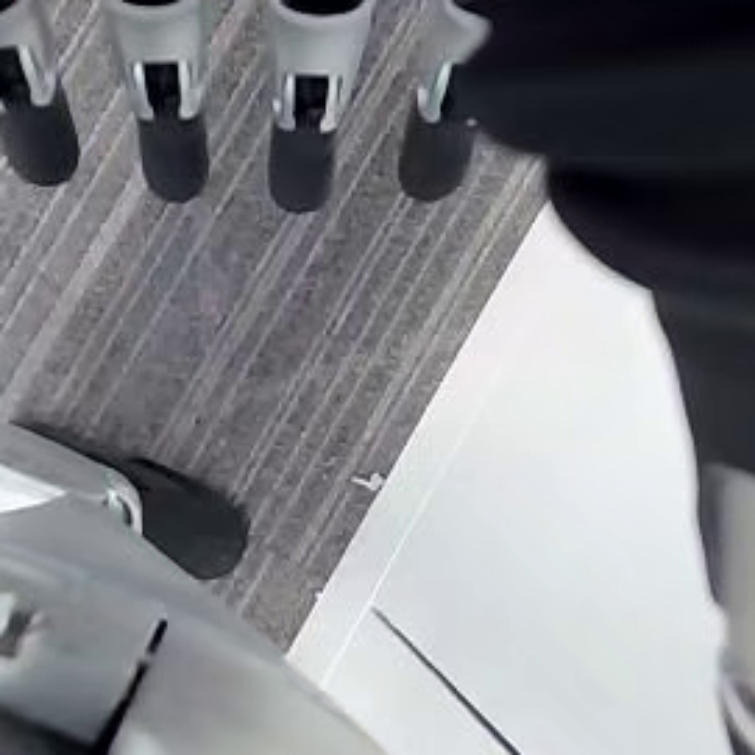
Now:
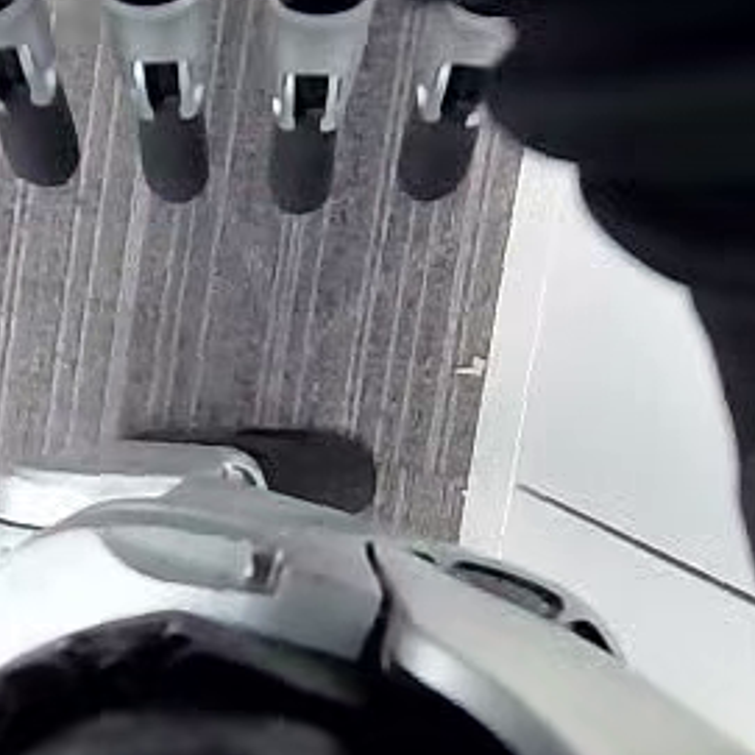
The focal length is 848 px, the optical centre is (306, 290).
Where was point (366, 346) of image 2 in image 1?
[282, 424]
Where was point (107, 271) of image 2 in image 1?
[67, 256]
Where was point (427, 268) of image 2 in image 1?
[364, 374]
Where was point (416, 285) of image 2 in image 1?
[349, 385]
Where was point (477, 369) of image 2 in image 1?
[374, 484]
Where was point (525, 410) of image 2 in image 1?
[406, 544]
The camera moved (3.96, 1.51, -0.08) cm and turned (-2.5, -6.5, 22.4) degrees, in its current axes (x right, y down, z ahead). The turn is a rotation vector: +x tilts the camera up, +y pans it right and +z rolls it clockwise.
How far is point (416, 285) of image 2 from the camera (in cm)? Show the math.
Same point in image 1: (349, 385)
Lens distortion: small
With the camera's turn undone = (349, 385) rotated by (2.5, 6.5, -22.4) degrees = (470, 307)
Parallax in x = 470 - 416 = 54 px
Pixels from centre = 470 - 306 = 164 px
Depth = (focal length · move right - pixels from centre · move ahead) / parallax = (848 · 3.96 - 164 · (-0.08)) / 54 = (3358.08 - (-13.12)) / 54 = 3371.2 / 54 = 62.4 cm
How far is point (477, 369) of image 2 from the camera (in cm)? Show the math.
Same point in image 1: (374, 484)
Lens distortion: small
With the camera's turn undone = (374, 484) rotated by (2.5, 6.5, -22.4) degrees = (532, 390)
Parallax in x = 532 - 477 = 55 px
Pixels from centre = 532 - 306 = 226 px
Depth = (focal length · move right - pixels from centre · move ahead) / parallax = (848 · 3.96 - 226 · (-0.08)) / 55 = (3358.08 - (-18.08)) / 55 = 3376.16 / 55 = 61.4 cm
